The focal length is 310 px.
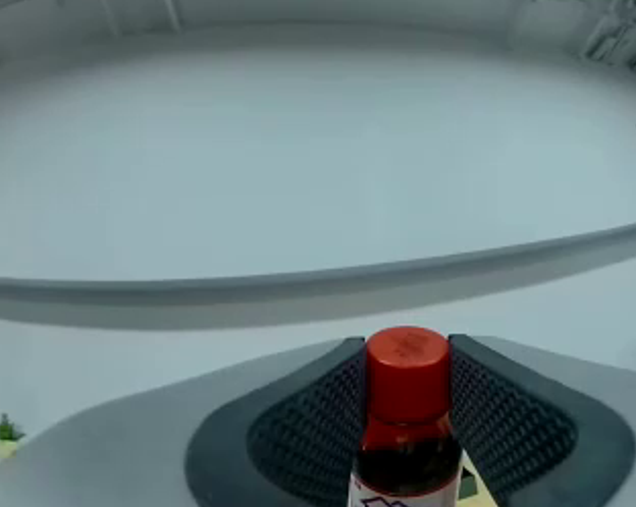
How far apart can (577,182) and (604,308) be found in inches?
26.29

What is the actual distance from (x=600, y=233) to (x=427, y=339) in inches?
63.61

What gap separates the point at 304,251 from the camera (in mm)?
1143

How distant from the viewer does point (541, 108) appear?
4.484ft

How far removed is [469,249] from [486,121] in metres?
0.78

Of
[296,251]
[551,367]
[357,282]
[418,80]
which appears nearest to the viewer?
[551,367]

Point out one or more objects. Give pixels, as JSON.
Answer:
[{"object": "bottle", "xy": [410, 457]}]

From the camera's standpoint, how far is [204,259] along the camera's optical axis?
1.15 metres

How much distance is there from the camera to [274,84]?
1478 millimetres

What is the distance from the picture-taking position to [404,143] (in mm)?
1299

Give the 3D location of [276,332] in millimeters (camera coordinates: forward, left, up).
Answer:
(1206, 159, -297)

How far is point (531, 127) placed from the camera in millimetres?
1311

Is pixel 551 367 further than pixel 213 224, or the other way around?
pixel 213 224

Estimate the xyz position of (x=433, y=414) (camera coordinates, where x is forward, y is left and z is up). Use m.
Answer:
(0.104, -0.038, -0.060)

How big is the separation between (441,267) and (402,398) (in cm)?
123.9

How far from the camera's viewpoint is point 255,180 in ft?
4.15

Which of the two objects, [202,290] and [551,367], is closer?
[551,367]

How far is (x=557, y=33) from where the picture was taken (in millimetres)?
1477
